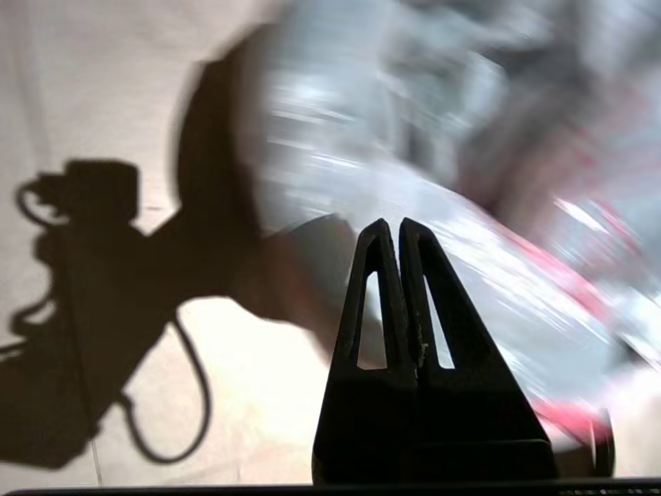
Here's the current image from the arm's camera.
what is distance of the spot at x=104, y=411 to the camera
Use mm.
383 mm
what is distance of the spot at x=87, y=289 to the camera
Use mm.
381 mm
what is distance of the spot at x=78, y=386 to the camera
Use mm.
377 mm
